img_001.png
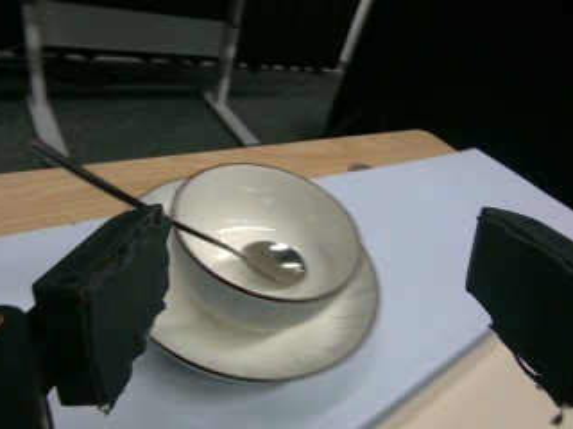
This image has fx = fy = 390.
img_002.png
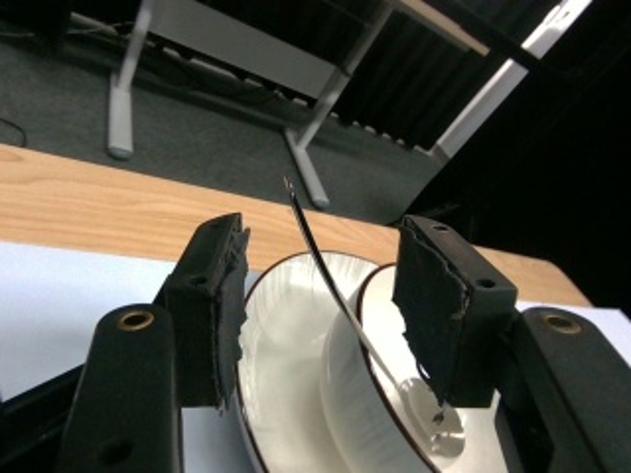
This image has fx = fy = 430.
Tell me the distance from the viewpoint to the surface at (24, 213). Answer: 0.22 metres
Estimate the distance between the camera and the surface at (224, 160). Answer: 1.55 metres
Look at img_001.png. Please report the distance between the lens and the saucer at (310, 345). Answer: 0.24 metres
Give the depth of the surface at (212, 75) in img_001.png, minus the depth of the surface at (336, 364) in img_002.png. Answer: 2.04 metres
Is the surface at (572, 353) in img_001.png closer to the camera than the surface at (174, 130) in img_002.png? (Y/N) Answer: Y
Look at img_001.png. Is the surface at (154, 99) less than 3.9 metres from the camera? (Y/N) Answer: Y
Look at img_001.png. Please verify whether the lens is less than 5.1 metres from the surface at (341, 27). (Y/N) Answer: Y
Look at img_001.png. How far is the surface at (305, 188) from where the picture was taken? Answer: 0.27 metres
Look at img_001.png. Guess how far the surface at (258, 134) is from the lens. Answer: 1.83 metres
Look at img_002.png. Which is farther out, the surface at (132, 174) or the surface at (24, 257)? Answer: The surface at (132, 174)
